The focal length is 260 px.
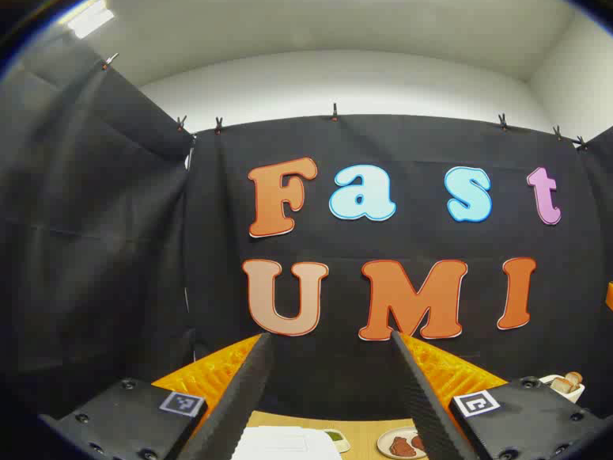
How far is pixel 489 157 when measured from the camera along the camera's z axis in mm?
737

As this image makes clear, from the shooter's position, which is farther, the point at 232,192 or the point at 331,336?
the point at 232,192

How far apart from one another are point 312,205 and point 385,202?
26.1cm

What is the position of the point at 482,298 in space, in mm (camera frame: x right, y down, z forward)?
(542, 245, 624)

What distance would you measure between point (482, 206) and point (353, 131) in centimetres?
58.7

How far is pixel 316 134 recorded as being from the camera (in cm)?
98.0

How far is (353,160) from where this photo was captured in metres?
0.899

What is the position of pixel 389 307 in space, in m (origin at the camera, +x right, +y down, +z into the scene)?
(0.256, 0.276, 0.726)

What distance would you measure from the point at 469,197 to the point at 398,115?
48.9 centimetres

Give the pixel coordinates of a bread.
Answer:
[569,387]

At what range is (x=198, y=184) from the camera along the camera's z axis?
1.073 m

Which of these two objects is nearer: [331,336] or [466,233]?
[466,233]

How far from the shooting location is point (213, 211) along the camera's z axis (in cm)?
103.8

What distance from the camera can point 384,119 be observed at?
36.36 inches

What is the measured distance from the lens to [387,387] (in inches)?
26.47

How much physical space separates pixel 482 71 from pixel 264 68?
194.6 cm

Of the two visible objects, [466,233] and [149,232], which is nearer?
[466,233]

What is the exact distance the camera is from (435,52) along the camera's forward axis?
59.80 inches
